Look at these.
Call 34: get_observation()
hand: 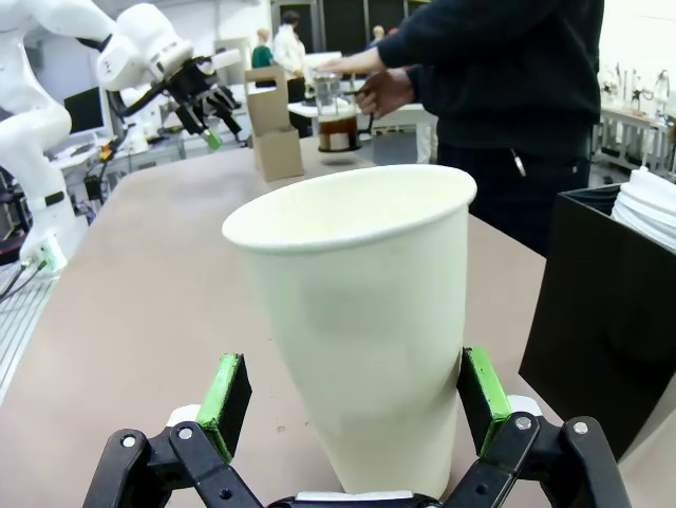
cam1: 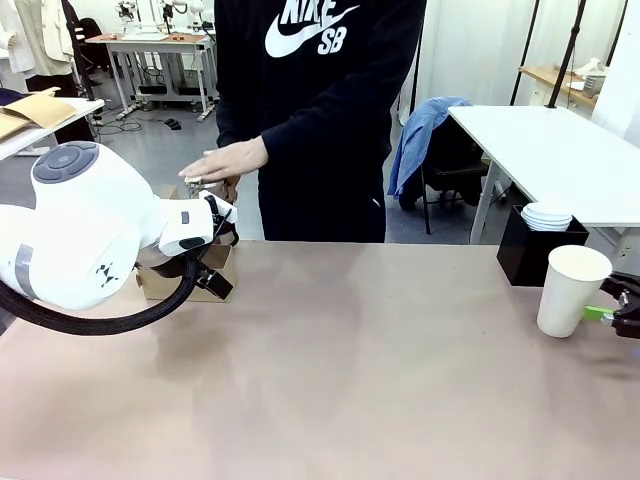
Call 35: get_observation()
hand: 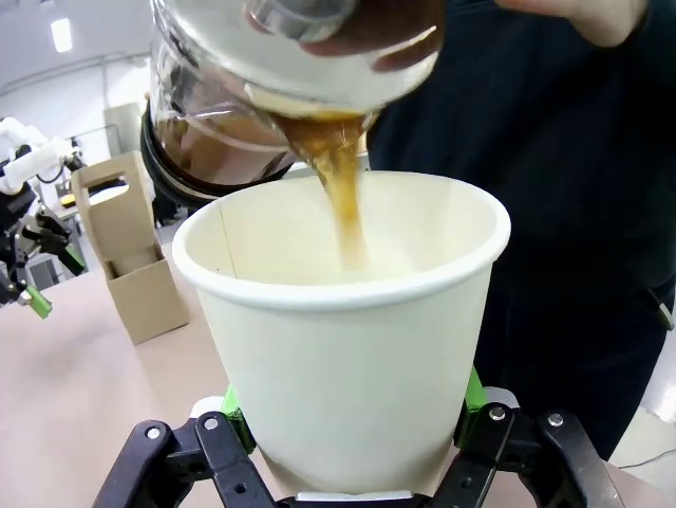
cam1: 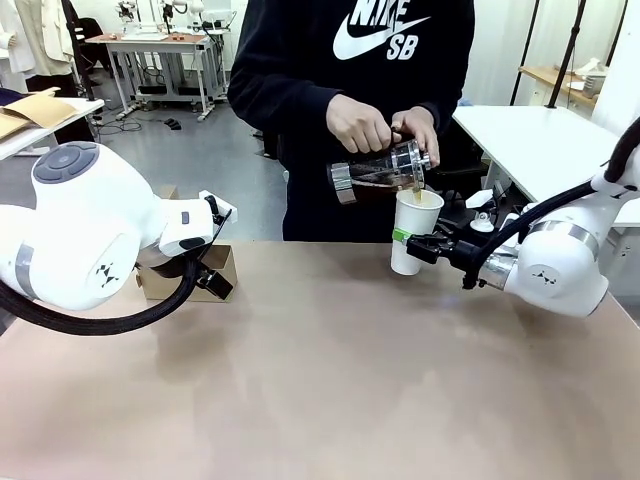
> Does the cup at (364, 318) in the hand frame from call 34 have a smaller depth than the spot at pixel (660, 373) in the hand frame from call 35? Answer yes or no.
yes
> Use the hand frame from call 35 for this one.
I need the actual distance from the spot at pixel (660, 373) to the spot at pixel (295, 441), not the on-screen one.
1978 millimetres
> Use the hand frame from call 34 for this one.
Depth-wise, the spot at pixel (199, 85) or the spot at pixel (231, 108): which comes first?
the spot at pixel (199, 85)
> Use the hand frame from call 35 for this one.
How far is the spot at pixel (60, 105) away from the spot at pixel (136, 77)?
1350 millimetres
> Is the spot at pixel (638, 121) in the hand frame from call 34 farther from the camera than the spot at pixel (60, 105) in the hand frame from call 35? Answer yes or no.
no
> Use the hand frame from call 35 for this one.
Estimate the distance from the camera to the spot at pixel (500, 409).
96 millimetres
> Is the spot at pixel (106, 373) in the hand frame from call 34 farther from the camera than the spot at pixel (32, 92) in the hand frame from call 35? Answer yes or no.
no
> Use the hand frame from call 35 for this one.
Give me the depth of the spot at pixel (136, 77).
5177 millimetres
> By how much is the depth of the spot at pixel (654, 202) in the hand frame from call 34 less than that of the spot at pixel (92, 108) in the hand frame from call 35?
4670 millimetres
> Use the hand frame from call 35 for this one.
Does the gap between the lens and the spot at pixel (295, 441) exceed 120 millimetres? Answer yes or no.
no
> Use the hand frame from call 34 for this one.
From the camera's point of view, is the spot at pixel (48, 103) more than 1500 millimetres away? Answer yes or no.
no
